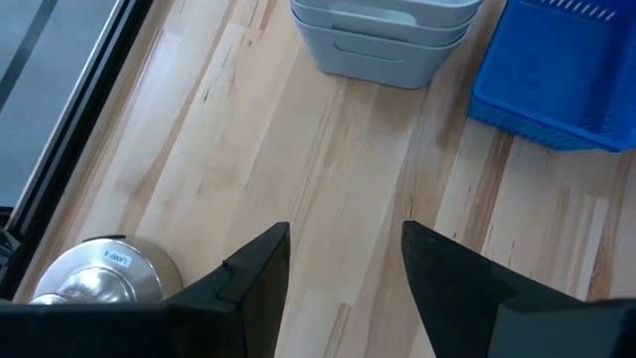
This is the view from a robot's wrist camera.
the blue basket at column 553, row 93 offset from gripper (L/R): right: 203mm
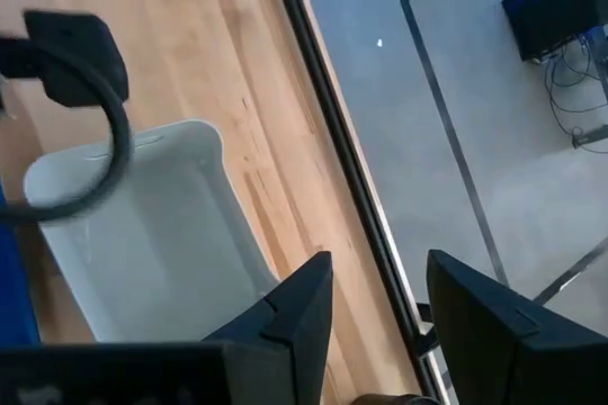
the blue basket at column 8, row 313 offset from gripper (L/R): left: 302mm
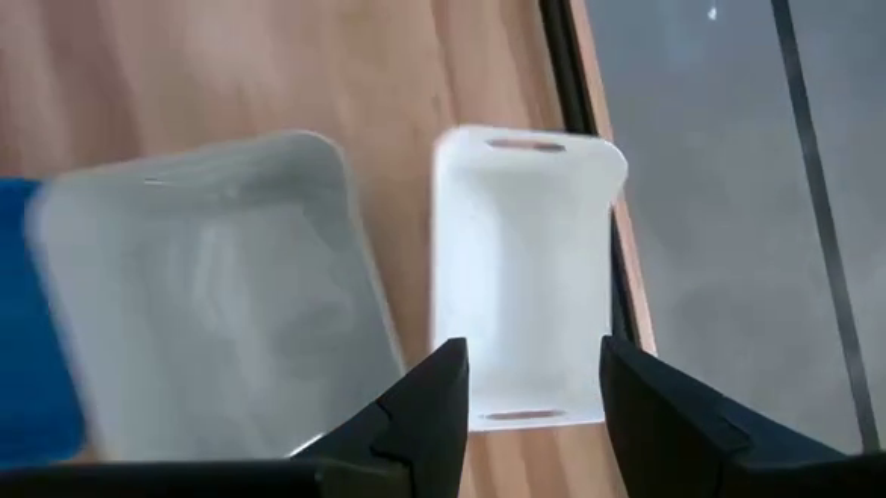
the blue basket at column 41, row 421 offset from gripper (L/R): left: 295mm
